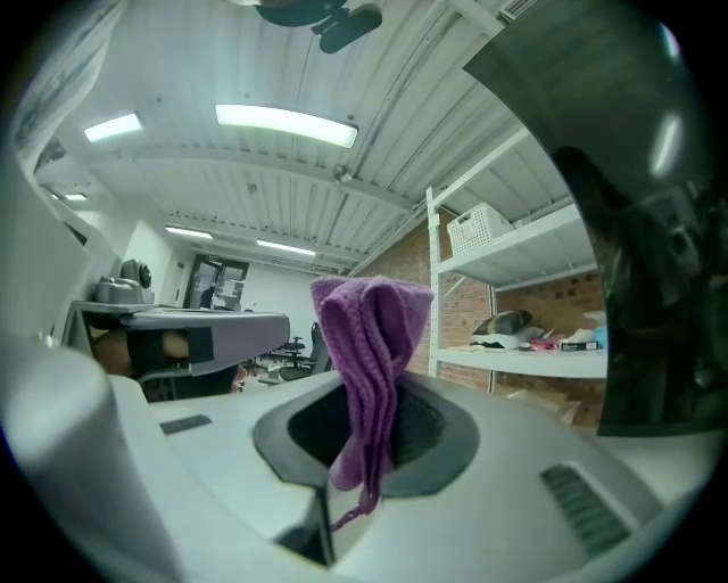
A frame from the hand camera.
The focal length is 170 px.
**Distance of pixel x=382, y=253 from the lens?**
3.18 m.

**how far away is pixel x=257, y=222 from the camera in this shot**
2.99 m.

**Say the depth of pixel x=502, y=306.**
1.02 m.

